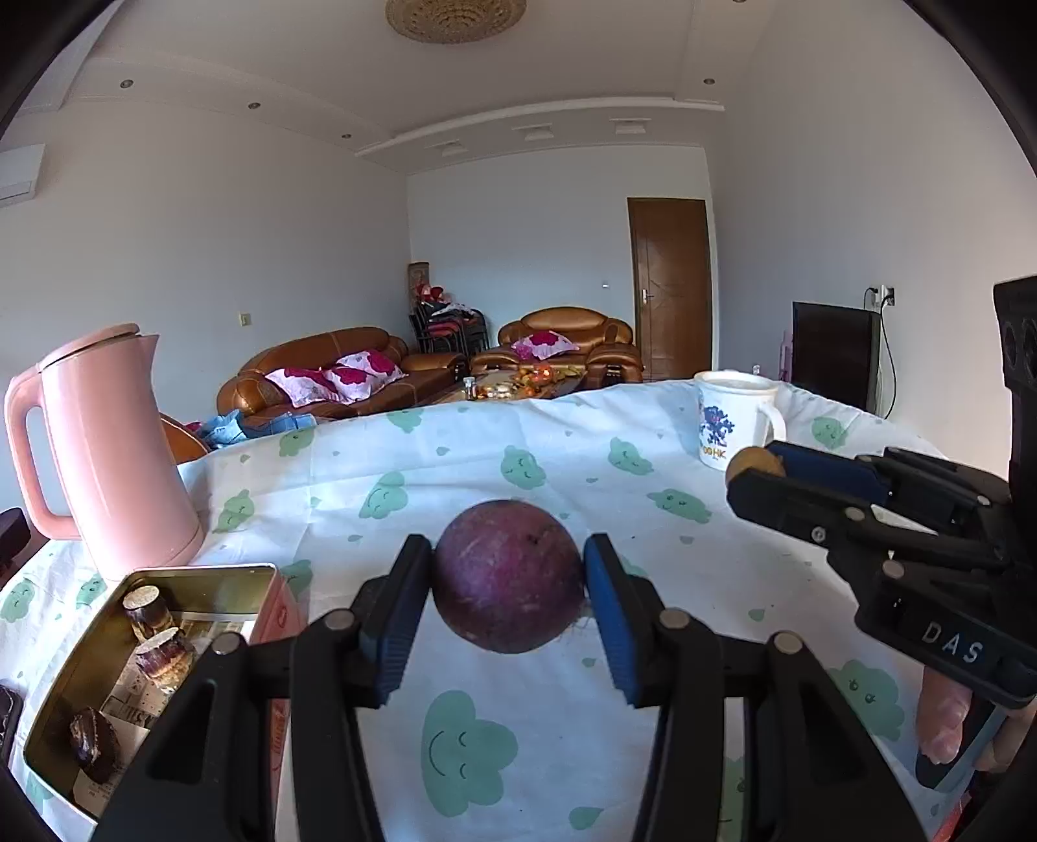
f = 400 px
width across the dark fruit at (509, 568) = 1.7 in
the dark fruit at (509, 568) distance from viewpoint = 3.9 in
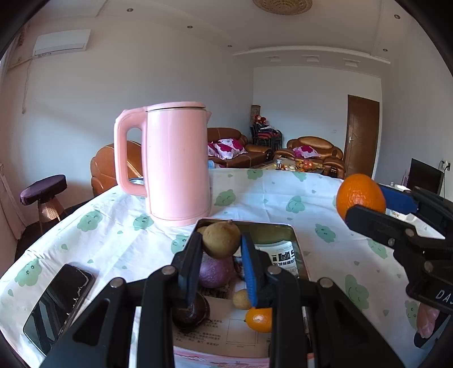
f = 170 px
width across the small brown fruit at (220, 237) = 0.9 in
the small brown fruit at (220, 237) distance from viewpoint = 4.2 in
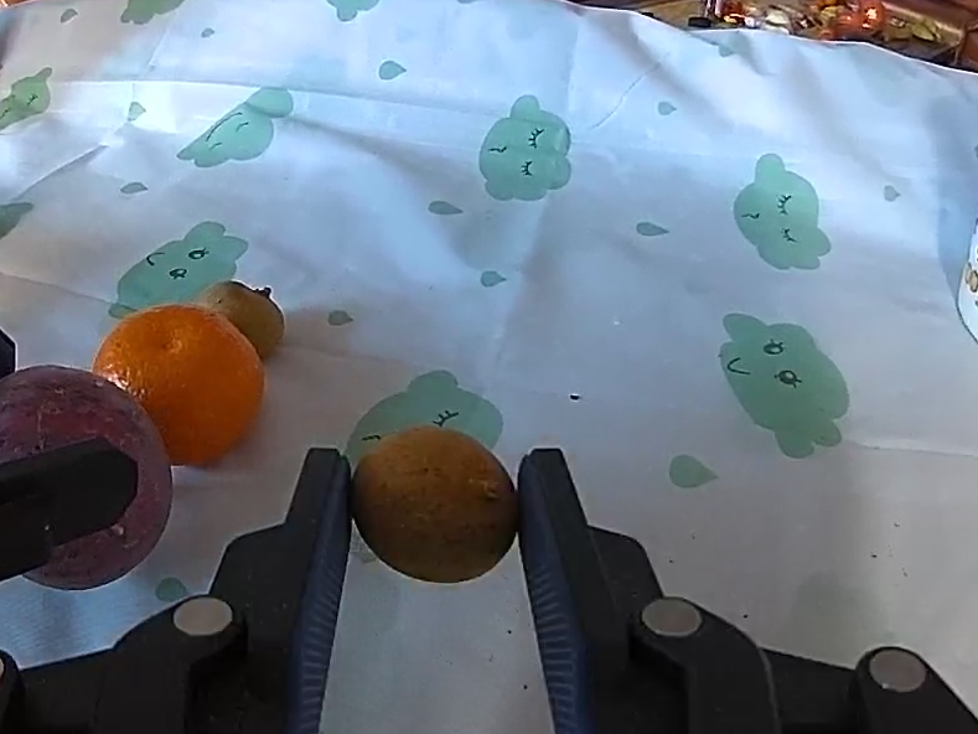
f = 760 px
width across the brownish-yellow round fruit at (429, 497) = 1.0 in
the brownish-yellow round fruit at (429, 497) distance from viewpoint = 4.4 in
